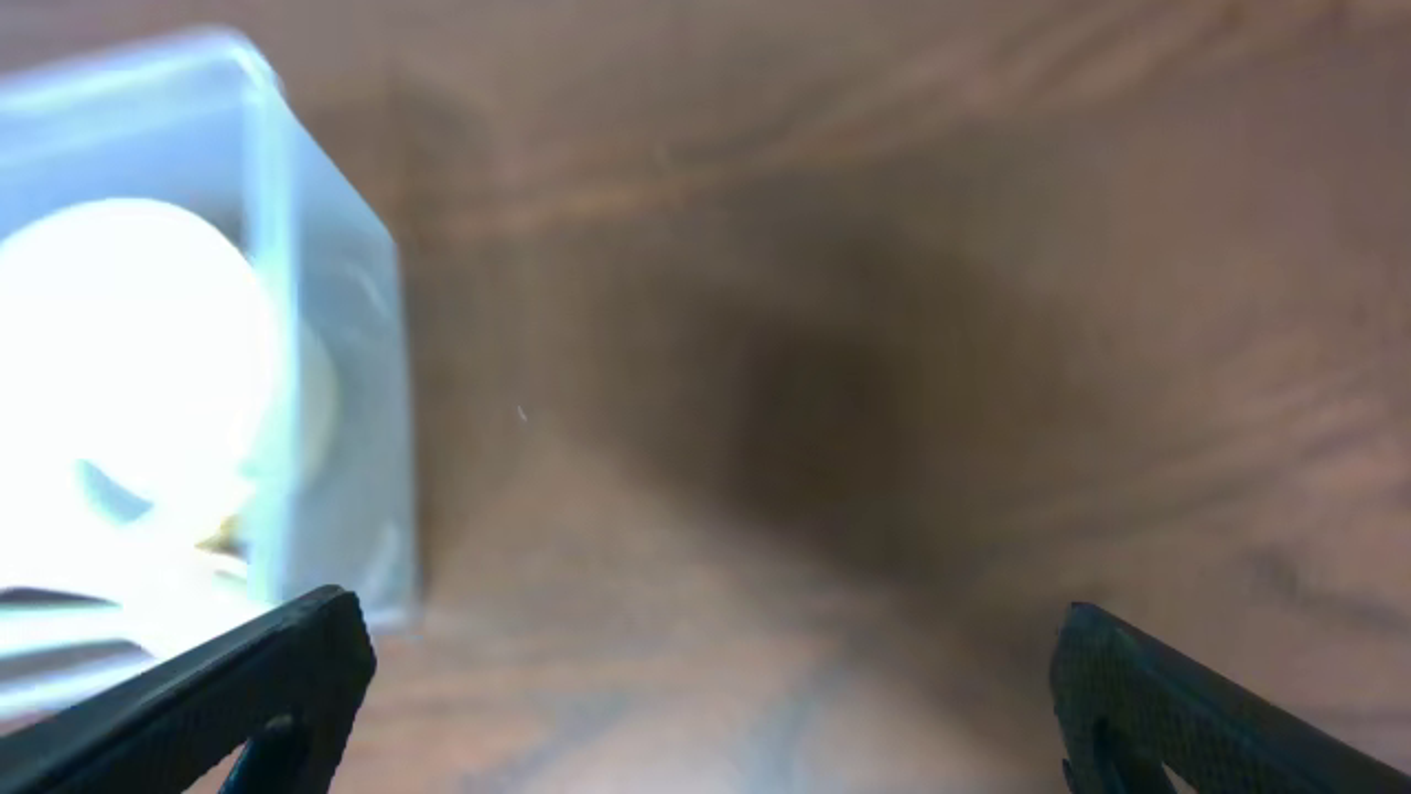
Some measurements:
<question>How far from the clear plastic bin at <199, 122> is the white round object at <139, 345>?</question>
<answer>That's roughly 3.1 inches.</answer>
